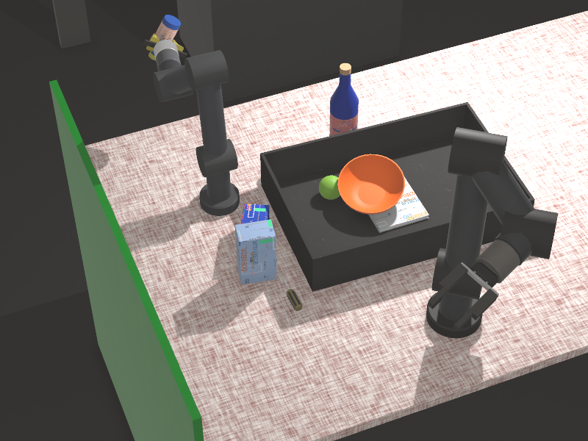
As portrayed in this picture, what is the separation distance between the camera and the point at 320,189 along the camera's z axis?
3.377 m

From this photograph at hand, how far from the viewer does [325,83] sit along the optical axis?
147.17 inches

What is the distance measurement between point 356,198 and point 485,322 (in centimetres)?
50.3

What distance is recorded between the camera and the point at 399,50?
17.149ft

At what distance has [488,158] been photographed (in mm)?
2753

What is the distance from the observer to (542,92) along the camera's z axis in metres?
3.706

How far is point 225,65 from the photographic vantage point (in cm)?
309.1

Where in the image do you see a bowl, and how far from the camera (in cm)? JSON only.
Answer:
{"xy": [371, 184], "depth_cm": 339.3}

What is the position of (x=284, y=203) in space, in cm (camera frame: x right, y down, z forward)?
(-2.5, -4.2, 324.1)

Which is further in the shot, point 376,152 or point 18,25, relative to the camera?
point 18,25

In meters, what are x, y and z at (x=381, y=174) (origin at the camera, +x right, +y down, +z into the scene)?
(0.232, -0.122, 3.395)

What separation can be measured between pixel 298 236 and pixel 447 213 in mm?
439

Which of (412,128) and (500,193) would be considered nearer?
(500,193)

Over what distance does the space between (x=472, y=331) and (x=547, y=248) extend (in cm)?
41.4

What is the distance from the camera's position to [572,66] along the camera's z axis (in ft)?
12.421

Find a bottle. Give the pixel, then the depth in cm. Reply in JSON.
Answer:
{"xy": [343, 104], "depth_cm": 337.2}

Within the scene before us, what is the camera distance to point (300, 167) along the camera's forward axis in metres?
3.436

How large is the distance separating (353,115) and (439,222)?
1.200ft
